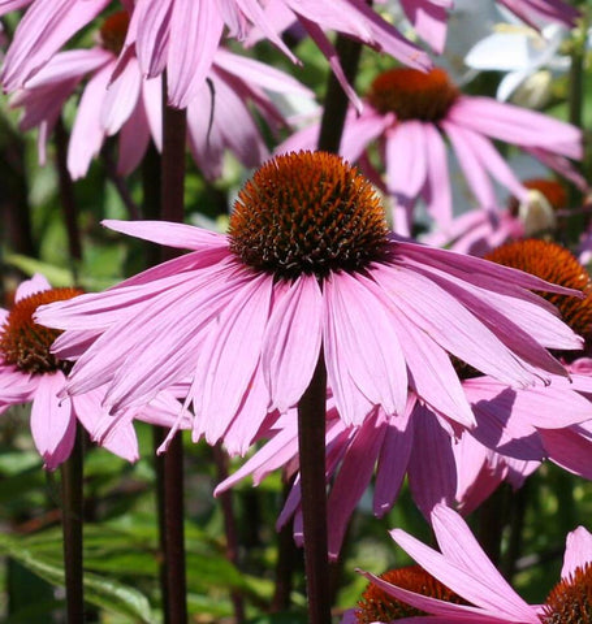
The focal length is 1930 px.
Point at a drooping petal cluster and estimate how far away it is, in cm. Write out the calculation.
Pixel: (303, 308)
Opposite edges: (38, 316), (565, 289)
Span in pixels = √((565 - 38)² + (316 - 289)²) = 528 px
True span ≈ 10.5 cm
Depth = focal length × true span / span in pixels = 1930 × 10.5 / 528 = 38.4 cm
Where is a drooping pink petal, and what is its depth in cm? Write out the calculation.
Pixel: (230, 355)
Opposite edges: (206, 438), (259, 276)
Span in pixels = √((259 - 206)² + (438 - 276)²) = 170 px
True span ≈ 3.4 cm
Depth = focal length × true span / span in pixels = 1930 × 3.4 / 170 = 38.6 cm
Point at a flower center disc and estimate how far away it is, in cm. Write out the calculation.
Pixel: (307, 217)
Opposite edges: (230, 219), (384, 217)
Span in pixels = √((384 - 230)² + (219 - 217)²) = 154 px
True span ≈ 3.3 cm
Depth = focal length × true span / span in pixels = 1930 × 3.3 / 154 = 41.4 cm
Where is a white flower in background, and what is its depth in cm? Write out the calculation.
Pixel: (522, 60)
Opposite edges: (467, 55), (569, 65)
Span in pixels = √((569 - 467)² + (65 - 55)²) = 102 px
True span ≈ 3.4 cm
Depth = focal length × true span / span in pixels = 1930 × 3.4 / 102 = 64.3 cm
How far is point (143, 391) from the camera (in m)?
0.372
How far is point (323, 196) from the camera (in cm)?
41.4
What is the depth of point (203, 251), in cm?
40.7
